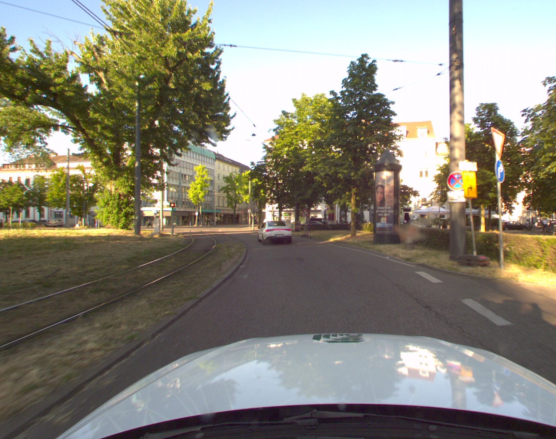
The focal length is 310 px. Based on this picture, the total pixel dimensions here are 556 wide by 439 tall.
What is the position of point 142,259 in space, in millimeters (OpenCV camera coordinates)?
(-5063, 1528, 13098)

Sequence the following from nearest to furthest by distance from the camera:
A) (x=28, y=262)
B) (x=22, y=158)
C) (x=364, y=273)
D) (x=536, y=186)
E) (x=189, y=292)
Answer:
(x=189, y=292), (x=364, y=273), (x=28, y=262), (x=536, y=186), (x=22, y=158)

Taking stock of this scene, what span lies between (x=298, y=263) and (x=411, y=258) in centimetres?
401

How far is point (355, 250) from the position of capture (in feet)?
45.9

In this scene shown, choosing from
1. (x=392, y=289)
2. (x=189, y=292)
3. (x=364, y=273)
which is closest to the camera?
(x=392, y=289)

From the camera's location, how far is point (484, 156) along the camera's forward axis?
18463 millimetres

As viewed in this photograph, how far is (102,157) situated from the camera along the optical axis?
2738cm

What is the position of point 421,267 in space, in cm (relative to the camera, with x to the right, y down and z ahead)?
(438, 144, 869)

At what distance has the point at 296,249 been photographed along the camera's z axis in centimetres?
1597

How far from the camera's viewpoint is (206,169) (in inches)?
2999

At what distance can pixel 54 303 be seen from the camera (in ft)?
21.7

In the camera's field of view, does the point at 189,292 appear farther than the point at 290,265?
No

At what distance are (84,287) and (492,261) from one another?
10881 millimetres

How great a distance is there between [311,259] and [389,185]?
23.0 ft

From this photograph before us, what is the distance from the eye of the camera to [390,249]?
1301 centimetres

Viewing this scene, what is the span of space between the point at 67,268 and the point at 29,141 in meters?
17.9

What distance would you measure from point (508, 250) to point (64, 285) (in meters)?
11.8

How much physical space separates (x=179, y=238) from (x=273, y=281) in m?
20.1

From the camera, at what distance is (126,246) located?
16519 mm

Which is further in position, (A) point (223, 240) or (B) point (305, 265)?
(A) point (223, 240)

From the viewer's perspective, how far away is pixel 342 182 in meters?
21.1

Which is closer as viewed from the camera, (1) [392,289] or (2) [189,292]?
(1) [392,289]

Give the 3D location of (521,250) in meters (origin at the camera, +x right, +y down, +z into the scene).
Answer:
(6.78, 0.86, 7.50)
